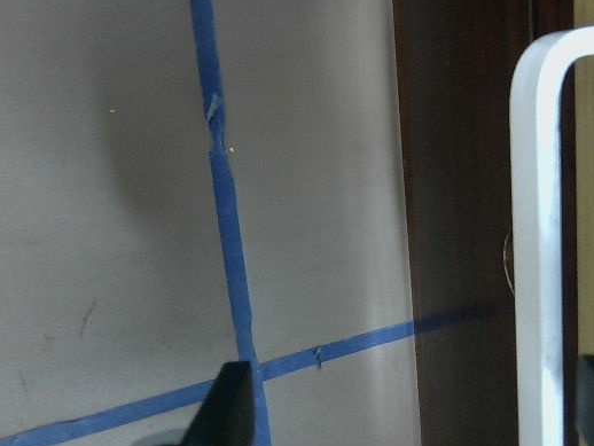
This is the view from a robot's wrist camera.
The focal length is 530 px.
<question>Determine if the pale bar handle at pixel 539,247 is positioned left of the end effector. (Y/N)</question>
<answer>N</answer>
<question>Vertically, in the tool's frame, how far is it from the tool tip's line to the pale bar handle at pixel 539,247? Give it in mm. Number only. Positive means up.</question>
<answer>+40</answer>
